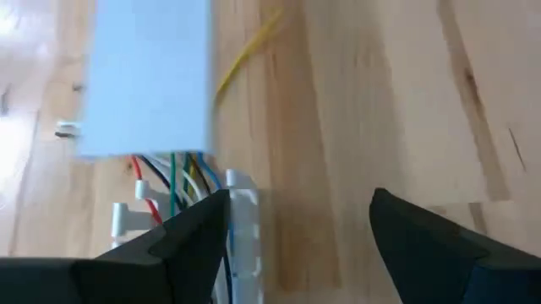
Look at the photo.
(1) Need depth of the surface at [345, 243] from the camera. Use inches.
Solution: It's about 5.5 in away.
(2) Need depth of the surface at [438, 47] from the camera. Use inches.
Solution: It's about 6.7 in away.
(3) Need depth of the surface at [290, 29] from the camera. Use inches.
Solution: It's about 7.2 in away.
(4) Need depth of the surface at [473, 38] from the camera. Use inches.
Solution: It's about 6.7 in away.
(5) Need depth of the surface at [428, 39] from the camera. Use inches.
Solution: It's about 6.8 in away.
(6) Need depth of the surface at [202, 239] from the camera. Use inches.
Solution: It's about 3.0 in away.
